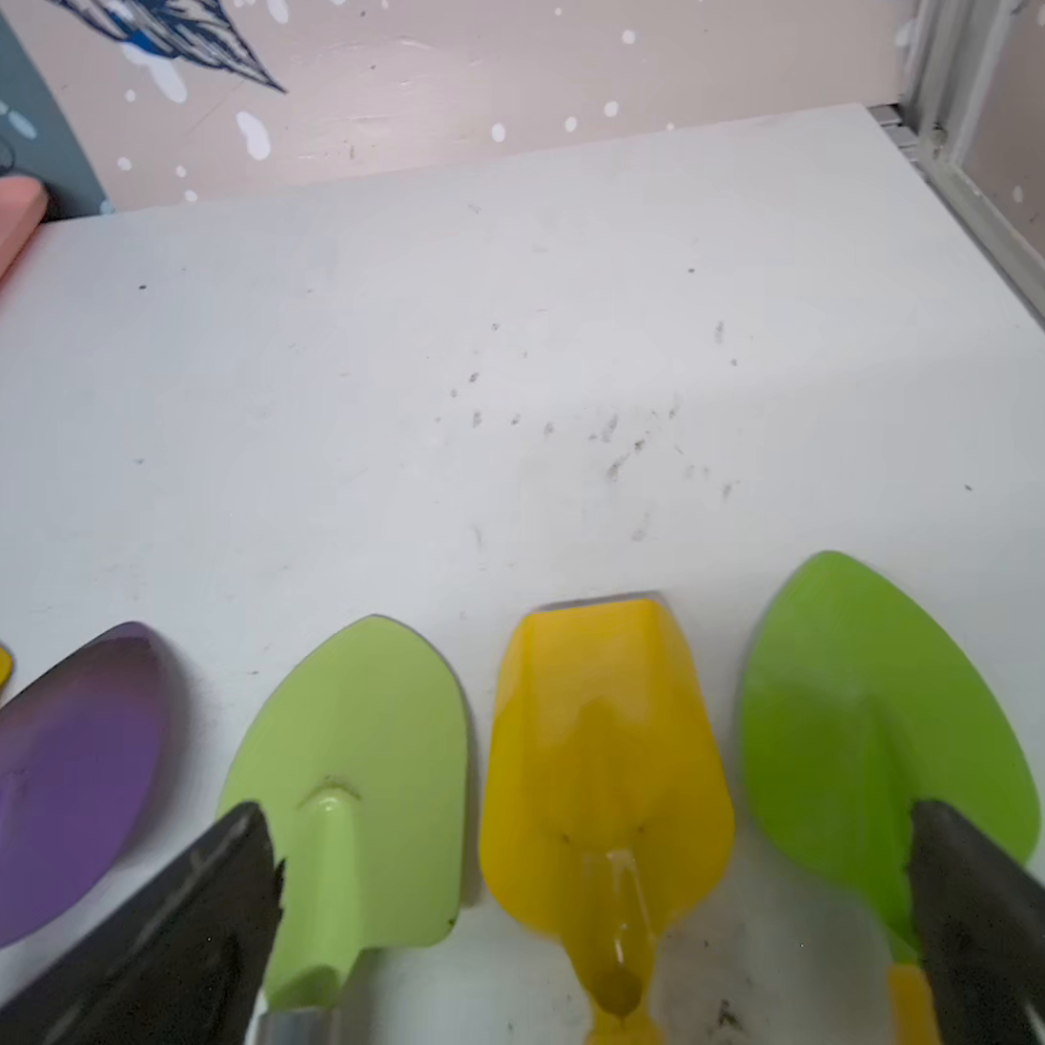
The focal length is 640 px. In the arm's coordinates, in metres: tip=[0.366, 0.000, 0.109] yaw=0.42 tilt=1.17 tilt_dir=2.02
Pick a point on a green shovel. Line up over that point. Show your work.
Green shovel: at (877, 728)
Going straight down, the gripper lands at: (602, 912)
Offset right in the image ≈ 0.077 m
Offset up in the image ≈ 0.043 m
Image right, in the arm's axes = (cos(yaw), sin(yaw)) = (cos(0.42), sin(0.42)) = (0.913, 0.408)
Image up, in the arm's axes = (-sin(yaw), cos(yaw)) = (-0.408, 0.913)
Move = offset right · image right + offset up · image up = 0.077 · (0.913, 0.408) + 0.043 · (-0.408, 0.913) = (0.053, 0.071) m
Target = tip + move = (0.366, 0.000) + (0.053, 0.071) = (0.419, 0.071) m
Length of the move = √(0.053² + 0.071²) = 0.089 m
Lined up already (within 0.02 m)? 0.089 ≥ 0.02, so no
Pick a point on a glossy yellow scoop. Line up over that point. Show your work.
Glossy yellow scoop: at (610, 812)
Going straight down, the gripper lands at: (602, 912)
Offset right in the image ≈ 0.002 m
Offset up in the image ≈ 0.020 m
Image right, in the arm's axes = (cos(yaw), sin(yaw)) = (cos(0.42), sin(0.42)) = (0.913, 0.408)
Image up, in the arm's axes = (-sin(yaw), cos(yaw)) = (-0.408, 0.913)
Move = offset right · image right + offset up · image up = 0.002 · (0.913, 0.408) + 0.020 · (-0.408, 0.913) = (-0.006, 0.019) m
Target = tip + move = (0.366, 0.000) + (-0.006, 0.019) = (0.360, 0.019) m
Length of the move = √((-0.006)² + 0.019²) = 0.01992 m
Lined up already (within 0.02 m)? 0.01992 < 0.02, so yes
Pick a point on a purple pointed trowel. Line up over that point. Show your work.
Purple pointed trowel: at (12, 832)
Going straight down, the gripper lands at: (602, 912)
Offset right in the image ≈ -0.160 m
Offset up in the image ≈ 0.018 m
Image right, in the arm's axes = (cos(yaw), sin(yaw)) = (cos(0.42), sin(0.42)) = (0.913, 0.408)
Image up, in the arm's axes = (-sin(yaw), cos(yaw)) = (-0.408, 0.913)
Move = offset right · image right + offset up · image up = -0.160 · (0.913, 0.408) + 0.018 · (-0.408, 0.913) = (-0.153, -0.049) m
Target = tip + move = (0.366, 0.000) + (-0.153, -0.049) = (0.213, -0.049) m
Length of the move = √((-0.153)² + (-0.049)²) = 0.161 m
Lined up already (within 0.02 m)? 0.161 ≥ 0.02, so no
